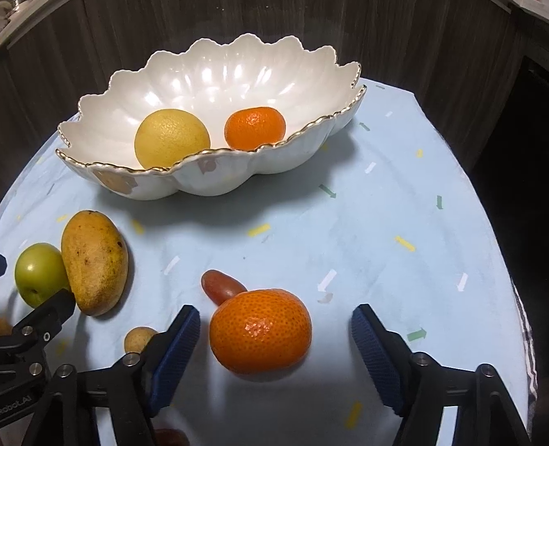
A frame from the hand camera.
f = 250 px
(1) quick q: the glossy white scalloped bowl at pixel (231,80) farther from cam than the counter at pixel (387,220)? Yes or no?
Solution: Yes.
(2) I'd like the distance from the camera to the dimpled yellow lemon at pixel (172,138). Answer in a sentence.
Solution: It's about 0.15 meters away.
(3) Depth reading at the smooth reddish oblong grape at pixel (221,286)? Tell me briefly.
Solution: Around 0.13 meters.
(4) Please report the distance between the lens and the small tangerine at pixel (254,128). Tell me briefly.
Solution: Close to 0.17 meters.
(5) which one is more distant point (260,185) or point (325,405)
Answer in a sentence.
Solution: I think point (260,185).
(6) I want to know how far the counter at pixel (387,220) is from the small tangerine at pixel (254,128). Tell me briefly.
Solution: About 0.11 meters, straight-line.
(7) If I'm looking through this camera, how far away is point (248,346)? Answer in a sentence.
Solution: The camera is 0.09 meters from point (248,346).
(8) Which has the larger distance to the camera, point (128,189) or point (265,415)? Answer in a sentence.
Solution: Point (128,189) is deeper.
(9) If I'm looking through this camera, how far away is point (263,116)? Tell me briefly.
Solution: Around 0.17 meters.
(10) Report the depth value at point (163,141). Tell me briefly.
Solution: Looks like 0.15 meters.
